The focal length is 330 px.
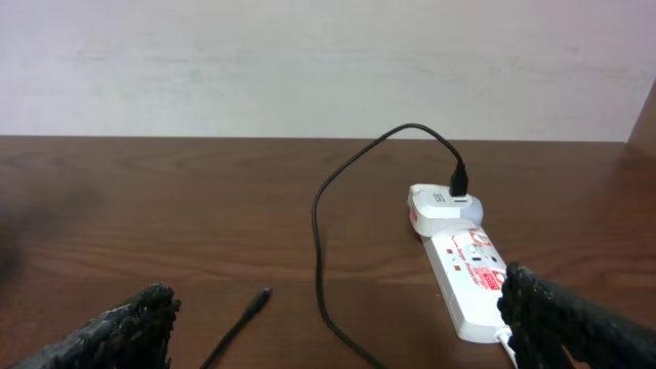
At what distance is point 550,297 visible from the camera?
2.99 inches

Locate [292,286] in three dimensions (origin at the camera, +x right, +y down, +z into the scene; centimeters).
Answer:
(-3.0, 9.7, 31.1)

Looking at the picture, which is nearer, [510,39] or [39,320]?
[39,320]

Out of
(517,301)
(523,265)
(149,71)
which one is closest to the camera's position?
(517,301)

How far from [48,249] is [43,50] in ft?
1.327

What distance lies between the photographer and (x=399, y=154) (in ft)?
1.818

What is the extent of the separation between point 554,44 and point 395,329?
51.4 centimetres

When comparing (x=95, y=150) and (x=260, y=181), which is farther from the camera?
(x=95, y=150)

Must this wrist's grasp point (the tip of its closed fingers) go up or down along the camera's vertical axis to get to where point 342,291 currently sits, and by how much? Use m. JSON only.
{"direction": "down", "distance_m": 0.065}

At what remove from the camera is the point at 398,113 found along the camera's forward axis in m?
0.581

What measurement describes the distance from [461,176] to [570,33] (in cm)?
37.8

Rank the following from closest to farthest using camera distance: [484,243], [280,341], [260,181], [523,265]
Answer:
[280,341] → [484,243] → [523,265] → [260,181]

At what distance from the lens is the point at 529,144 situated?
0.590 metres

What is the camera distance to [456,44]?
1.714 ft

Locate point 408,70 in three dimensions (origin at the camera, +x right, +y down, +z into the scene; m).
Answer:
(0.137, -0.185, 0.545)

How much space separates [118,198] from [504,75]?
60.8 centimetres

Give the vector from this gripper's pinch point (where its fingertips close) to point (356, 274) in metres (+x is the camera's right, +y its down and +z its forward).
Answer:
(0.031, 0.055, 0.231)

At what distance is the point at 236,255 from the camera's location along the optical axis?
34.5cm

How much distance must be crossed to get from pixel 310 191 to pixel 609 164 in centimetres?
48.5

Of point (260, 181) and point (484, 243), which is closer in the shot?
point (484, 243)

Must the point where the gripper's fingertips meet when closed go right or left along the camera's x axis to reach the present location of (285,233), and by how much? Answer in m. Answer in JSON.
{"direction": "left", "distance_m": 0.044}

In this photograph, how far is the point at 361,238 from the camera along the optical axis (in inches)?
14.61

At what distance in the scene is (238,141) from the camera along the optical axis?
1.934ft

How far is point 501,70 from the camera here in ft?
1.765

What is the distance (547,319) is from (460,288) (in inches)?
8.33

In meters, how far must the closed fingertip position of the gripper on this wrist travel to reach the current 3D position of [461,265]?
0.229

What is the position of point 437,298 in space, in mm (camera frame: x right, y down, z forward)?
(102, 105, 301)
